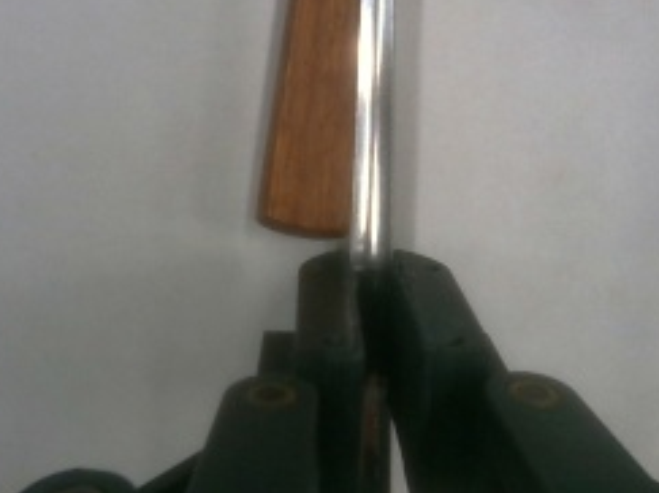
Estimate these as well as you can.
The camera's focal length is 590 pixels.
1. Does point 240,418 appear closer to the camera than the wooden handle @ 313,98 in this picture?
Yep.
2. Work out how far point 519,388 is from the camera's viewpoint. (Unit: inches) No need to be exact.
3 inches.
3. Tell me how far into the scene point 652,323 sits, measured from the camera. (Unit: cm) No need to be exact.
12 centimeters.
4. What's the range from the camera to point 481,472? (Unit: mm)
68 millimeters.
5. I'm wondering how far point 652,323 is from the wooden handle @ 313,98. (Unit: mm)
80 millimeters.
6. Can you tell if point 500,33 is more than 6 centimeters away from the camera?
Yep.
